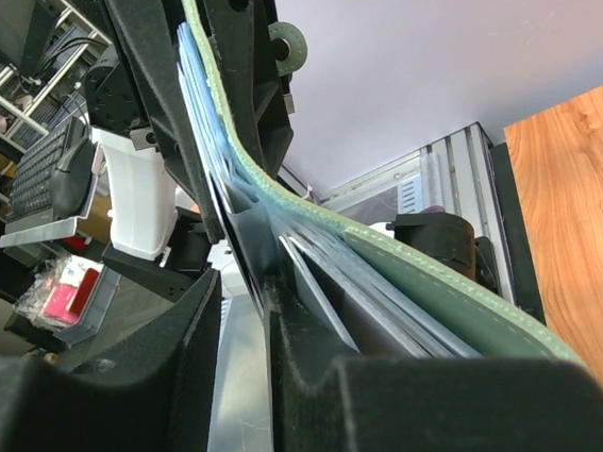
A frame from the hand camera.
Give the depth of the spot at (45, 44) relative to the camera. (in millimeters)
approximately 531 millimeters
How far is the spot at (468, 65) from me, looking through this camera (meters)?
approximately 0.608 meters
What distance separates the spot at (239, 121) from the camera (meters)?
approximately 0.154 meters
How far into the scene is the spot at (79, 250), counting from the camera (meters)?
approximately 4.132 meters
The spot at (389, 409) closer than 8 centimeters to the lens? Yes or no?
yes
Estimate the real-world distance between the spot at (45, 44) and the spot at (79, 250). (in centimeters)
approximately 404.1 centimeters
